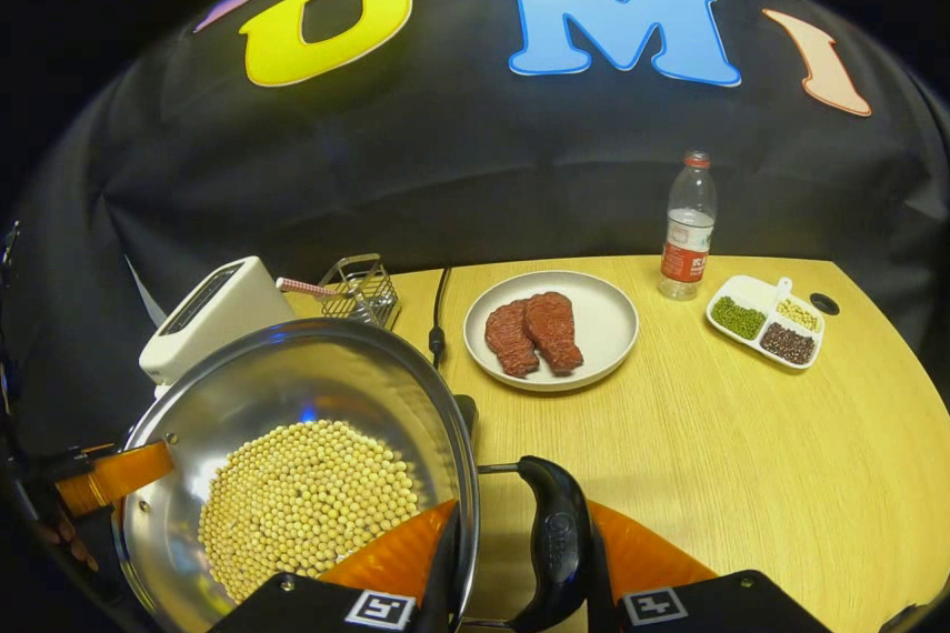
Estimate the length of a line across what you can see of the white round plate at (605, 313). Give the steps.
True size ≈ 20.9 cm
Edge pixels: (465, 336), (638, 325)
Apparent size = √((638 - 465)² + (336 - 325)²) = 173 px
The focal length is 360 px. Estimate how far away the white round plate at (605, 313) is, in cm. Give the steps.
Distance from the camera = focal length · true size / apparent size = 360 · 20.9 / 173 = 43.5 cm
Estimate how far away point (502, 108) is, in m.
0.375
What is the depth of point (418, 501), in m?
0.183
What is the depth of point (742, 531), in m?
0.226
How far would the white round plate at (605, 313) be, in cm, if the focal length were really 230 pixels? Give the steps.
Distance from the camera = focal length · true size / apparent size = 230 · 20.9 / 173 = 27.8 cm
